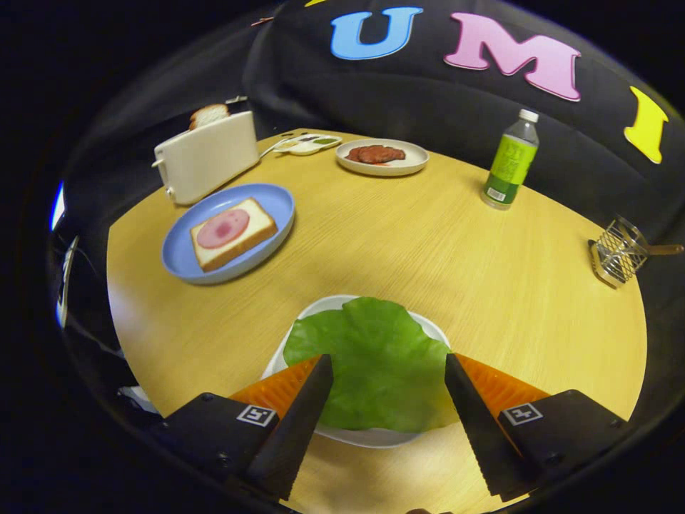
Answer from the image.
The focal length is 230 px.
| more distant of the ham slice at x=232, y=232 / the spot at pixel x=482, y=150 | The spot at pixel x=482, y=150 |
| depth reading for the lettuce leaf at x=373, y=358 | 0.152 m |
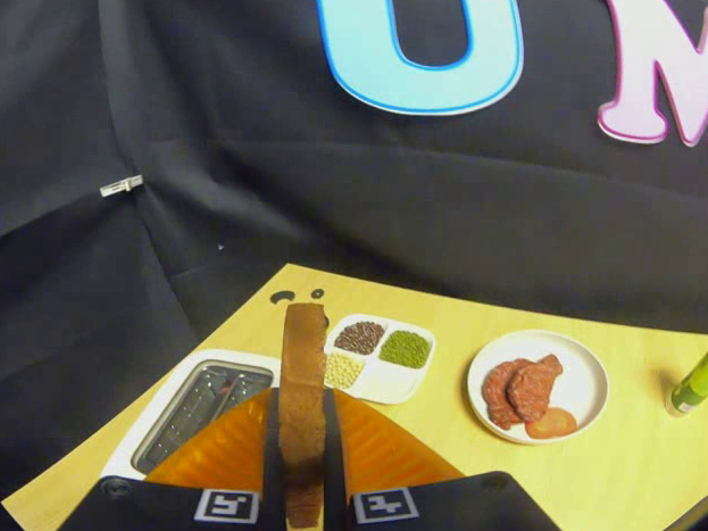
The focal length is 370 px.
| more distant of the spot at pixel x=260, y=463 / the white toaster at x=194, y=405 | The white toaster at x=194, y=405 |
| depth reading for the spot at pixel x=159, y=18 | 0.547 m |
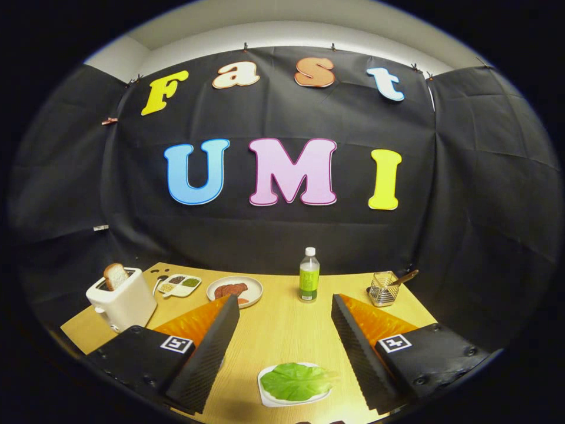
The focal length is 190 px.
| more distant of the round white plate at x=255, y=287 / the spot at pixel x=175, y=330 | The round white plate at x=255, y=287 |
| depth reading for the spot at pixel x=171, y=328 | 0.078 m |
